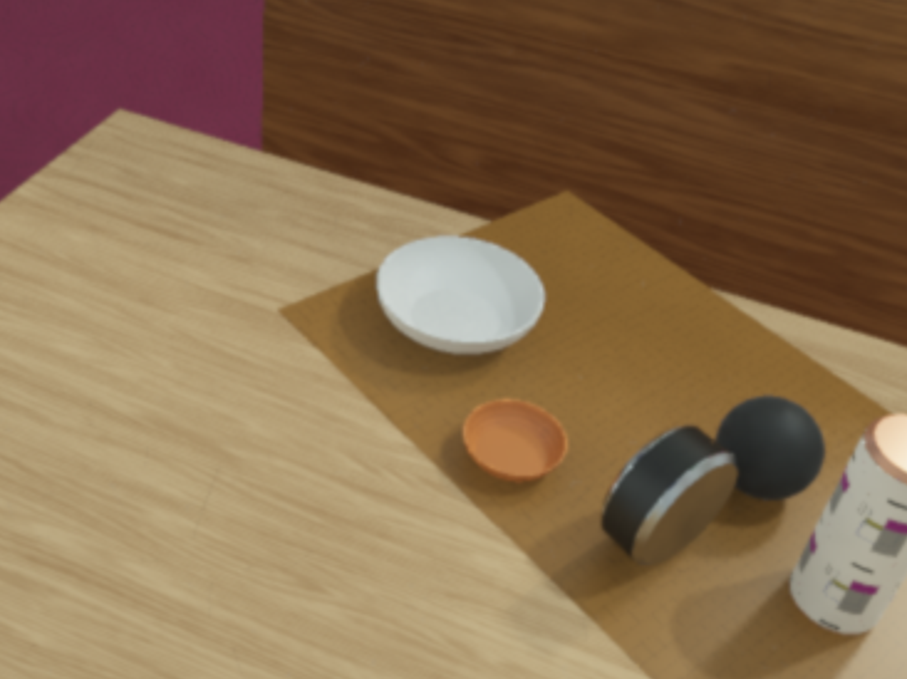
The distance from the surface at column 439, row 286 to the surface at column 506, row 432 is 15.5 centimetres.
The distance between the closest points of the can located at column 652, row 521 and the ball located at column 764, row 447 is 1.9 centimetres.
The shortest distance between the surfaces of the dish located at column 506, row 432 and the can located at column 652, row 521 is 5.0 centimetres.
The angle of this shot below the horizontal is 41 deg.
